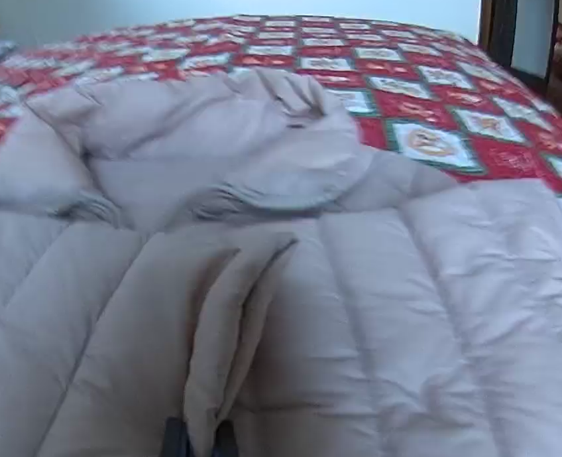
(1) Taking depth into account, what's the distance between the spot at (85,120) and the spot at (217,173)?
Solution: Looks like 12.2cm.
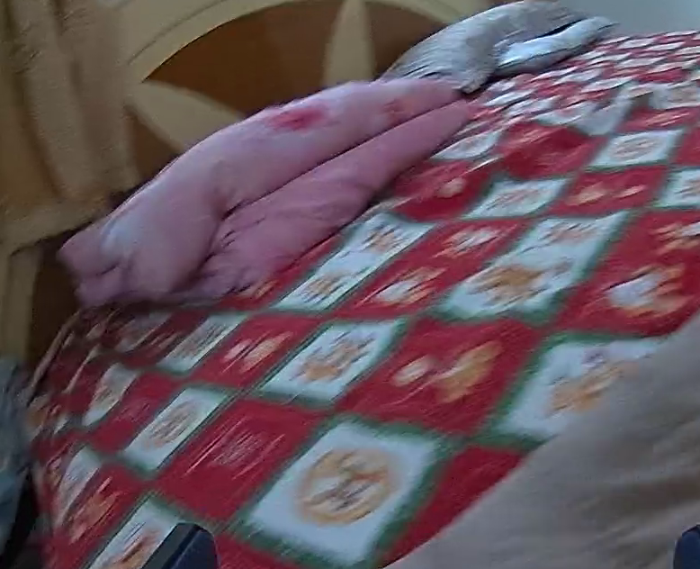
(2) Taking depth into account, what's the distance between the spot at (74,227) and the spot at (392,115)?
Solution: Looks like 57.2cm.
